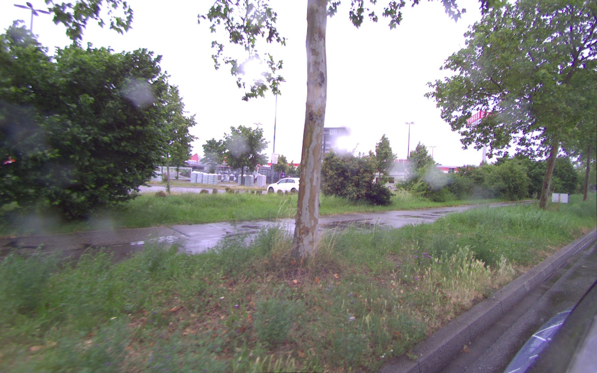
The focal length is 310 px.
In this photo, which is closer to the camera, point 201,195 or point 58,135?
point 58,135

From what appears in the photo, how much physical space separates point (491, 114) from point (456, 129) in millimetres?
1759

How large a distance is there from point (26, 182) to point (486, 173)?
30792mm

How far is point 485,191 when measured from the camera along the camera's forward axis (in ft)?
95.0

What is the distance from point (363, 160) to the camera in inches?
687

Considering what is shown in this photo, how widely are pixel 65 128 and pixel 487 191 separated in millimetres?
32239

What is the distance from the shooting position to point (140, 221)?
28.1 ft

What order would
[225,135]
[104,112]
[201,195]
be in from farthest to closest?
[225,135] → [201,195] → [104,112]

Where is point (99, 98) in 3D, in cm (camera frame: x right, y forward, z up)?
(-528, 837, 220)

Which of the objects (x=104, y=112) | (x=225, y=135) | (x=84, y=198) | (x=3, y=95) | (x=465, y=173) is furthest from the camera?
(x=225, y=135)

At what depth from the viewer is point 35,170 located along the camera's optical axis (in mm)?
8472

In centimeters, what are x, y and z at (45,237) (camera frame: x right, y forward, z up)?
(-543, 674, -114)

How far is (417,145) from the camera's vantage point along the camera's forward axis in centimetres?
3723

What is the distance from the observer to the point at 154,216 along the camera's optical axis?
930 cm

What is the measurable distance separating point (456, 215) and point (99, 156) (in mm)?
11628

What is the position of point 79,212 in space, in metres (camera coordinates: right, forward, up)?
(-5.58, 8.02, -0.74)

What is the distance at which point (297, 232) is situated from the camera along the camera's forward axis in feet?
27.9

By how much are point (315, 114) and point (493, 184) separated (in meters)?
30.6

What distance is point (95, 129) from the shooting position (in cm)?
748

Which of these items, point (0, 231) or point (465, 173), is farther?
point (465, 173)

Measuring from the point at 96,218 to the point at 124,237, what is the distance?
2422 mm

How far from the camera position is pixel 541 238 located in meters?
7.47

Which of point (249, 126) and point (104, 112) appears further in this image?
point (249, 126)
